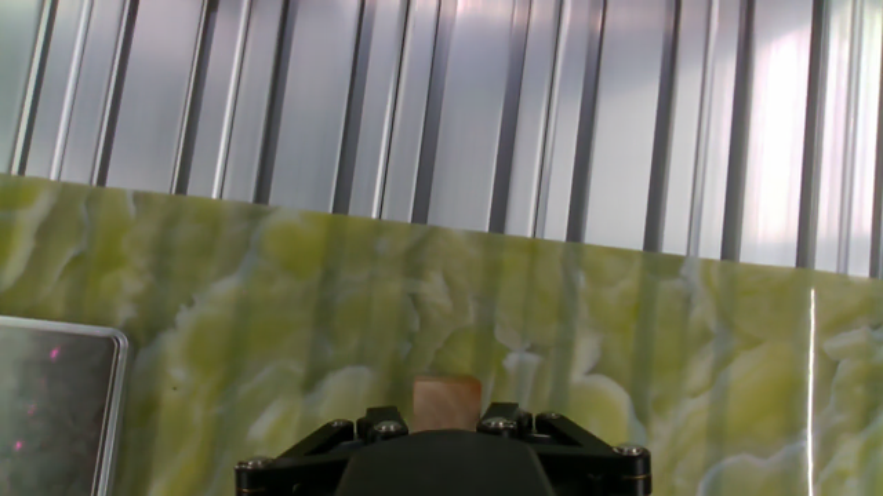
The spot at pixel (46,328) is 1.5 cm above the table.
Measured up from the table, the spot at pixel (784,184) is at 0.0 cm.
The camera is 31.2 cm above the table.
